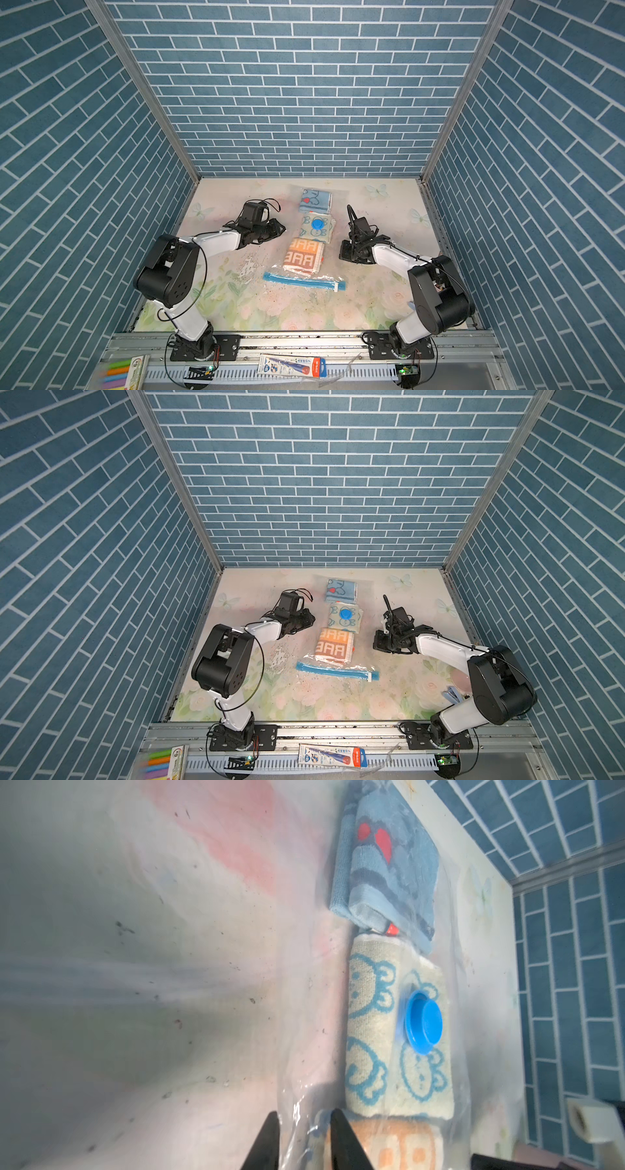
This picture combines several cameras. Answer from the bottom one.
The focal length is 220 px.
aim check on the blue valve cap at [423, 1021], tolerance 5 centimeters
No

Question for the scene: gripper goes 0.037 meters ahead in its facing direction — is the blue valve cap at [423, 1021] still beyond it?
Yes

